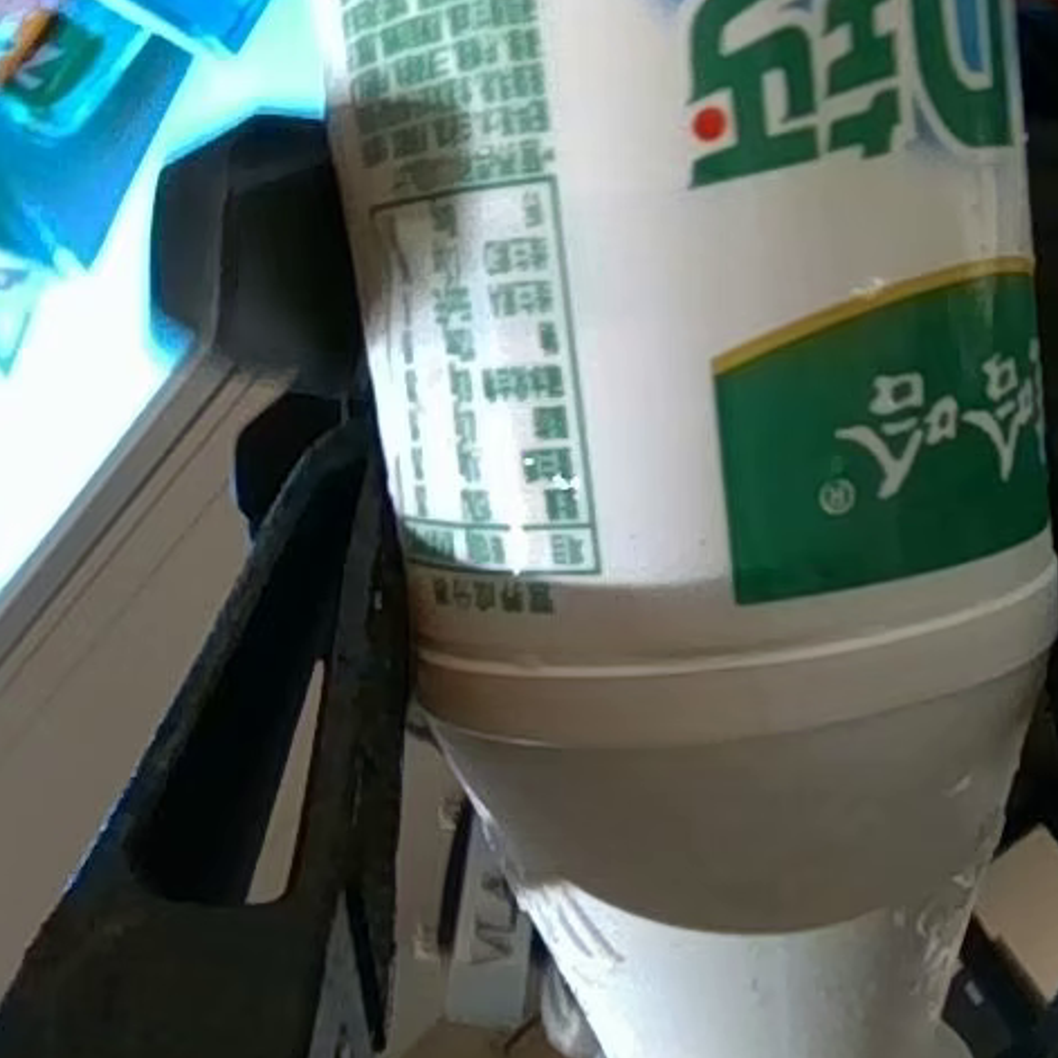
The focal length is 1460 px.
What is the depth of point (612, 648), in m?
0.088
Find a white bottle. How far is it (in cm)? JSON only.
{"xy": [708, 374], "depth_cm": 8.5}
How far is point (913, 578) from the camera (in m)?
0.088
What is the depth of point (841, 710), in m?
0.087
